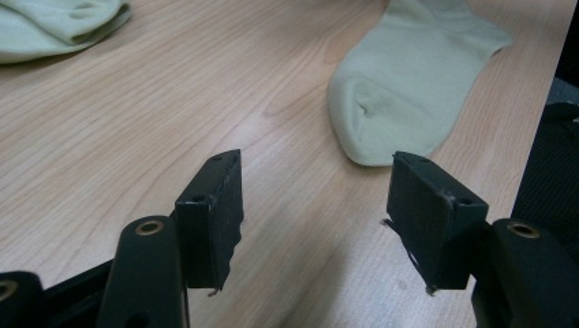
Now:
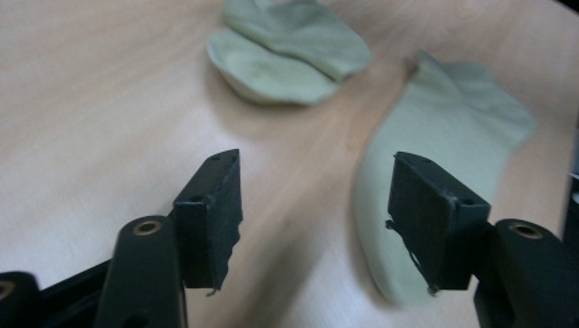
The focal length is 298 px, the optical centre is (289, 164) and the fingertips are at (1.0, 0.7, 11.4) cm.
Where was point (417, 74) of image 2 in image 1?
[391, 4]
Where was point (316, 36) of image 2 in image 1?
out of view
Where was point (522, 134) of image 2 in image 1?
[498, 47]
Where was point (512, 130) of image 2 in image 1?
[488, 44]
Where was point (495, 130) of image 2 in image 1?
[470, 46]
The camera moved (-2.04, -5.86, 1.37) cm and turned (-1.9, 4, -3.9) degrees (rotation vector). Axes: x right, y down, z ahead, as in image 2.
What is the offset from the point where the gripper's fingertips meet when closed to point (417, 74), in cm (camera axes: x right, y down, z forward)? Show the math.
In image 1: (391, 4)
Lens distortion: small
Without the rotation = (391, 4) rotated by (1.9, -4, 3.9) degrees = (381, 1)
Parallax in y = 1 - 74 = -73 px
Pixels from centre = 1 - 164 = -163 px
Depth = (focal length × move down - pixels from centre × move ahead) / parallax = (298 × (-5.86) - (-163) × 1.37) / (-73) = (-1746.28 - (-223.31)) / (-73) = -1522.97 / (-73) = 20.9 cm
Right of the camera = (x - centre x) × depth / focal length = (417 - 289) × 20.9 / 298 = 9.0 cm
Down from the camera = (y - centre y) × depth / focal length = (74 - 164) × 20.9 / 298 = -6.3 cm
From the fingertips = (right, down, depth) - fingertips = (9.0, -6.3, 20.9) - (1.0, 0.7, 11.4) = (8.0, -7.0, 9.5) cm
Between the fingers? no
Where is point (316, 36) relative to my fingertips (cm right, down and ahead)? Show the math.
In image 1: out of view, so can't triangulate
Depth by eye ≈ 19.6 cm
Right of the camera = (x - centre x) × depth / focal length = (316 - 289) × 19.6 / 298 = 1.8 cm
Down from the camera = (y - centre y) × depth / focal length = (36 - 164) × 19.6 / 298 = -8.4 cm
From the fingertips = (right, down, depth) - fingertips = (1.8, -8.4, 19.6) - (1.0, 0.7, 11.4) = (0.8, -9.1, 8.2) cm
Between the fingers? no
